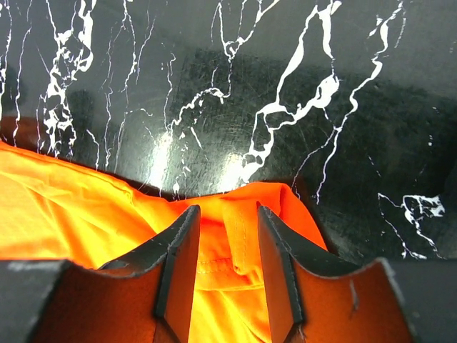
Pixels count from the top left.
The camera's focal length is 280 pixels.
Q1. How far apart sideways are the gripper tips and the orange cloth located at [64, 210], and in what direction? Answer in mm. Positive means left.
A1. +166

Q2. Teleop check — nudging the hand 50 millimeters forward, would it still be short of the orange cloth?
A2. Yes

